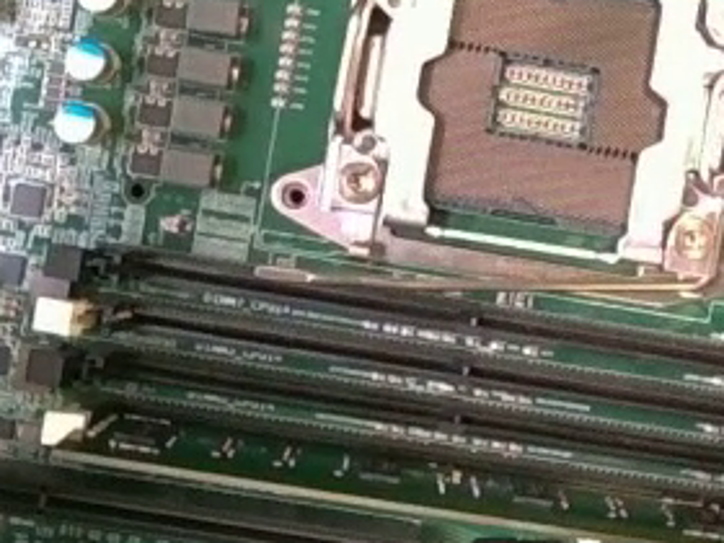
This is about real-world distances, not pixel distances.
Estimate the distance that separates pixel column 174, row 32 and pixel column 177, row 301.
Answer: ~5.6 cm
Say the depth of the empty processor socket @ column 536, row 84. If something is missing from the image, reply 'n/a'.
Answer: ~21.0 cm
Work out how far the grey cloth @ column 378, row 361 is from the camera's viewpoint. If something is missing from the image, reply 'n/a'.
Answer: n/a
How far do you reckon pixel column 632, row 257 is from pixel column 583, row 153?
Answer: ~2.4 cm
